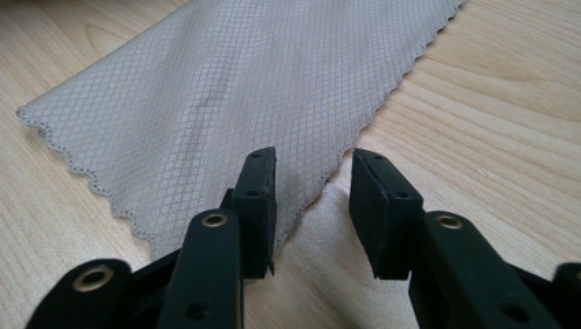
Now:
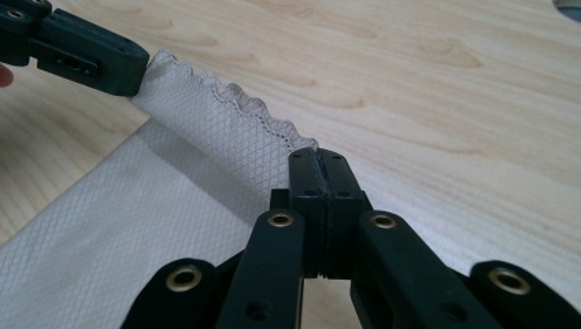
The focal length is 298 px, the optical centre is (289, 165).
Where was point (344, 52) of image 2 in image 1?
out of view
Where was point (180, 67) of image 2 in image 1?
out of view
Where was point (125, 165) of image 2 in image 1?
out of view
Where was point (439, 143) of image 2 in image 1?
out of view
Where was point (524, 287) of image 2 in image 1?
on the gripper
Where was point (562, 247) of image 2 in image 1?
out of view
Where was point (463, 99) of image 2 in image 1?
out of view
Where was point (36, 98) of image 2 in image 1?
out of view
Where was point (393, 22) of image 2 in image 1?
out of view
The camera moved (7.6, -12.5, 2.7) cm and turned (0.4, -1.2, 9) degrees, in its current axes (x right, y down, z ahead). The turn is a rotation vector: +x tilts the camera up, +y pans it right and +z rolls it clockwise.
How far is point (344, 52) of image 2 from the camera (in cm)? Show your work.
Match in image 1: out of view, so can't triangulate
Depth by eye ~ 19.5 cm
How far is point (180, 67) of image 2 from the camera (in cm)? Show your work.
Match in image 1: out of view, so can't triangulate
Depth by eye ~ 14.2 cm
